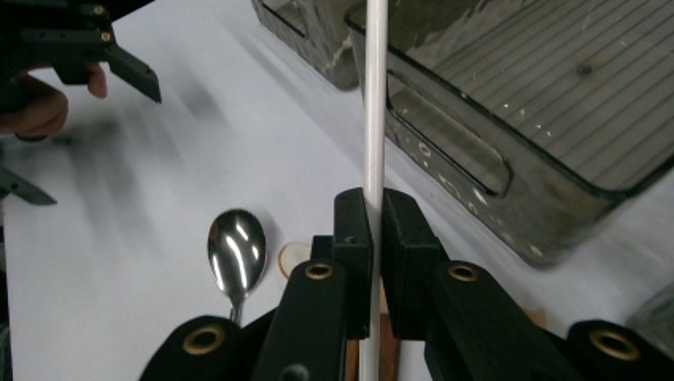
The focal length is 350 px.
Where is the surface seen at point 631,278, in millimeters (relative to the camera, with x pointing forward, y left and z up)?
(159, -137, -41)

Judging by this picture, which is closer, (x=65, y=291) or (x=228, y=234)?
(x=228, y=234)

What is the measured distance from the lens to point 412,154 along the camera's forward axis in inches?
8.35

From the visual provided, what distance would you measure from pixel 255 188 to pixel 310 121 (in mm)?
65

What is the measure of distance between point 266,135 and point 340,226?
0.629 ft

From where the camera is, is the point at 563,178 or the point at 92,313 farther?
the point at 92,313

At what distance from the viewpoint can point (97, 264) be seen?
9.01 inches

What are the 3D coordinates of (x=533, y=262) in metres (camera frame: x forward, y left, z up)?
(0.167, -0.096, -0.035)

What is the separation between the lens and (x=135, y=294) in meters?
0.210

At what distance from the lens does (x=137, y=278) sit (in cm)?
21.6

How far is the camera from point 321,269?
0.069m

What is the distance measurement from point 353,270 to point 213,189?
0.190 meters

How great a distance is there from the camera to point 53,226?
25.6 cm

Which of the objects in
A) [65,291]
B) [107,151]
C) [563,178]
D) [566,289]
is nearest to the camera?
[563,178]

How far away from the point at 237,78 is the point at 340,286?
0.913 ft

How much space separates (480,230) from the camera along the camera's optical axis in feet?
0.607

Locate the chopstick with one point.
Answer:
(374, 119)

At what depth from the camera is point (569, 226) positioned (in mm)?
130
